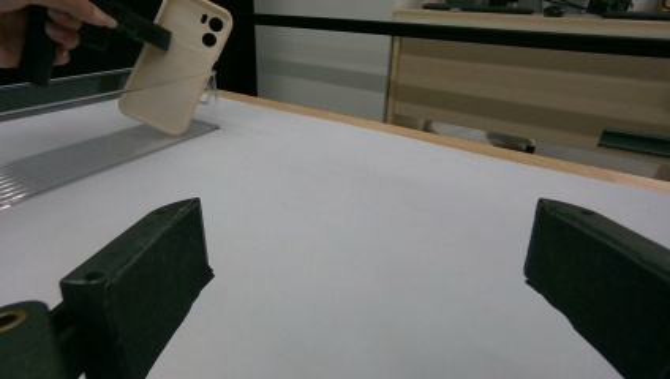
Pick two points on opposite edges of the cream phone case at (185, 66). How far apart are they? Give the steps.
Actual size ≈ 8.7 cm
Edge pixels: (144, 48), (209, 77)
Size in the image = √((209 − 144)² + (77 − 48)²) = 71 px
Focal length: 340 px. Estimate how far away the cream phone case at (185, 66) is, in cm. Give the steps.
Distance = focal length × actual size ÷ size in the image = 340 × 8.7 ÷ 71 = 41.7 cm
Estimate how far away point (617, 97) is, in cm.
112.3
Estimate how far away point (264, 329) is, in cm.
18.7
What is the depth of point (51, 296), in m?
0.202
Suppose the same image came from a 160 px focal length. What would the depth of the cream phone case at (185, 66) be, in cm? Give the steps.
Distance = focal length × actual size ÷ size in the image = 160 × 8.7 ÷ 71 = 19.6 cm
